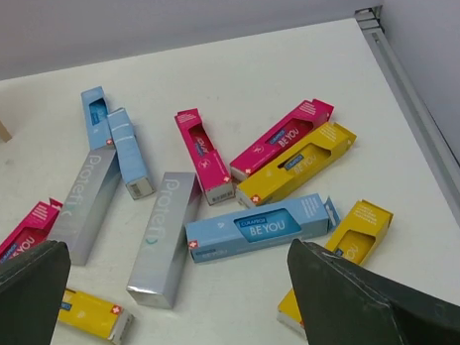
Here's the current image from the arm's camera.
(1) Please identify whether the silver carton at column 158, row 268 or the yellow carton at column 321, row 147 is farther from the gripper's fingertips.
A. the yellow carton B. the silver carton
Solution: A
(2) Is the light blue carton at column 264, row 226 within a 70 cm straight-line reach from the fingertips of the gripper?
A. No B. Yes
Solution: B
